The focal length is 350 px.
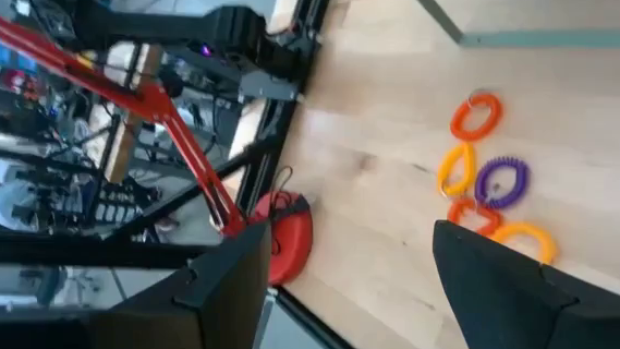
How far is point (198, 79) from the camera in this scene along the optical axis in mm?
2542

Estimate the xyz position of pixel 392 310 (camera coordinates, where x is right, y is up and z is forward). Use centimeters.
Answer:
(9.6, -15.6, 40.3)

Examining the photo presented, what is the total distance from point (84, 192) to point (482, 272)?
211.0 cm

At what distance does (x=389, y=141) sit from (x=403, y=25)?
6.44 inches

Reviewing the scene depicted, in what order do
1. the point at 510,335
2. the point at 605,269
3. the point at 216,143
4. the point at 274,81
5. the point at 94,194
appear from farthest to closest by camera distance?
the point at 216,143 → the point at 94,194 → the point at 274,81 → the point at 605,269 → the point at 510,335

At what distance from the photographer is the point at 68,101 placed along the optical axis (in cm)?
246.4

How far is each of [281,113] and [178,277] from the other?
57.1cm

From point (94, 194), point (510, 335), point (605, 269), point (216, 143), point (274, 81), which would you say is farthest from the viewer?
point (216, 143)

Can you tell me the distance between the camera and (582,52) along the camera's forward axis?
0.312 meters

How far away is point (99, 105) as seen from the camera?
2.123 meters

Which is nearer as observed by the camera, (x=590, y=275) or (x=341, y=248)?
(x=590, y=275)

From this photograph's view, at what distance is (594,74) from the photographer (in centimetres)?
30.2

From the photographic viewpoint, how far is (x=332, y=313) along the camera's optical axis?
1.543ft

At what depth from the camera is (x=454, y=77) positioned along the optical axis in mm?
404

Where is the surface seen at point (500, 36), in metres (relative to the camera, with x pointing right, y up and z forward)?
(0.205, 0.148, 0.373)

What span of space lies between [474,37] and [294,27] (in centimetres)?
34.3

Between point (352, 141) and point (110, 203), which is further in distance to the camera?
point (110, 203)

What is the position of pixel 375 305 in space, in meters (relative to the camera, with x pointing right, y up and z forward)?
(0.079, -0.158, 0.423)

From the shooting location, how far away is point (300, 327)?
508mm

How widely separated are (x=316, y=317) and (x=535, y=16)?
0.445 metres

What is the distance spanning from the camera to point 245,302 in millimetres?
80

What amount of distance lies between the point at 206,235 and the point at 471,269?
2782 millimetres

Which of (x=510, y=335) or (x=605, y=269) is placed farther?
(x=605, y=269)
